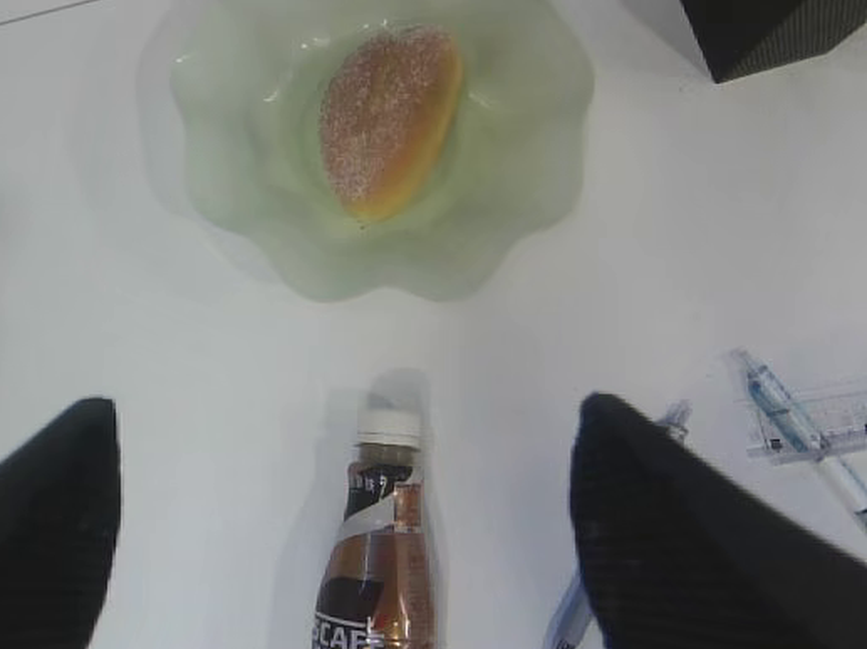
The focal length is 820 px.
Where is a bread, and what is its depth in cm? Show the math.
Location: (389, 121)
Edges: (350, 212), (416, 29)
Size in pixels = sqrt((416 - 350)^2 + (212 - 29)^2) = 195 px
True size: about 10.3 cm
Distance = focal length * true size / size in pixels = 820 * 10.3 / 195 = 43.3 cm
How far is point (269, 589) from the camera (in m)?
0.427
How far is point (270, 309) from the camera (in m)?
0.460
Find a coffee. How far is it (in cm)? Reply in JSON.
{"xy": [373, 586], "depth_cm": 37.8}
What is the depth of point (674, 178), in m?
0.473
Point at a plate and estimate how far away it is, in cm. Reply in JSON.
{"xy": [232, 183], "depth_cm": 43.9}
